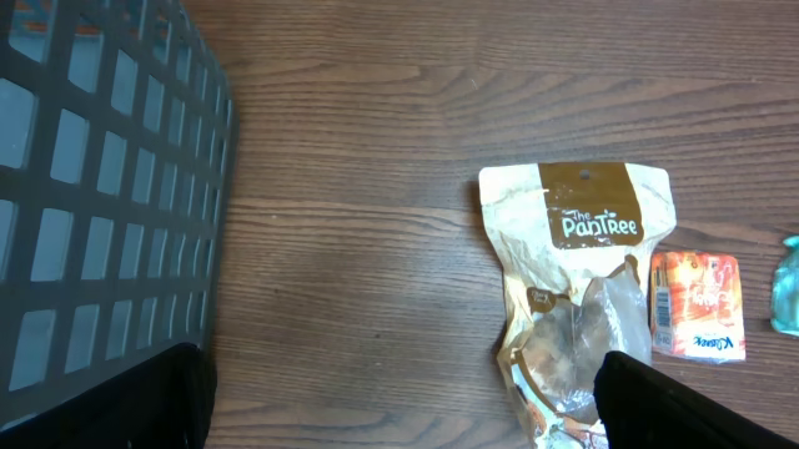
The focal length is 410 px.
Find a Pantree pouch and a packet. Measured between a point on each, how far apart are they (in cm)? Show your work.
Pantree pouch: pixel (578, 217), depth ≈ 28.1 cm
Packet: pixel (697, 307), depth ≈ 28.9 cm
Offset in the image plane ≈ 11.1 cm
Depth offset = 28.9 − 28.1 = 0.8 cm
Distance = √(offset in the image plane² + depth offset²) = √(11.1² + 0.8²) = 11.1 cm
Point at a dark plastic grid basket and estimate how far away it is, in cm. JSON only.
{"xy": [120, 122], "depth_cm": 17.6}
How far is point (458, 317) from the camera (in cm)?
32.1
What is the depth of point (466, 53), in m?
0.347
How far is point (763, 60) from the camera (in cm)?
34.0
